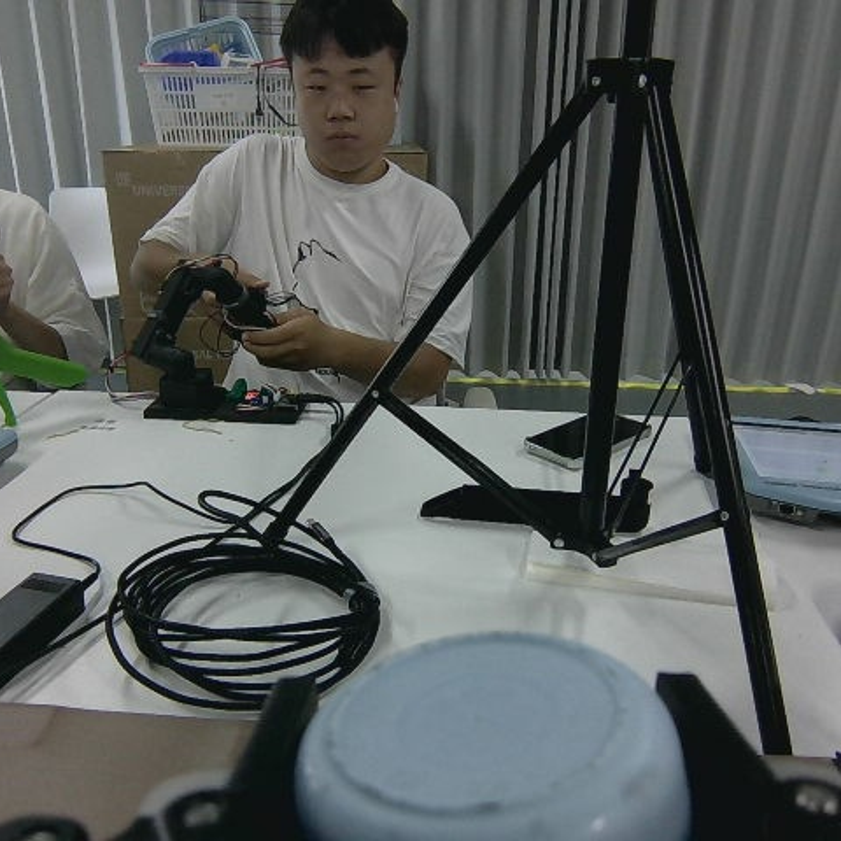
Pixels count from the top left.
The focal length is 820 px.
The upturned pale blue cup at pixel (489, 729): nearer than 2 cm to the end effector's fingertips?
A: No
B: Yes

A

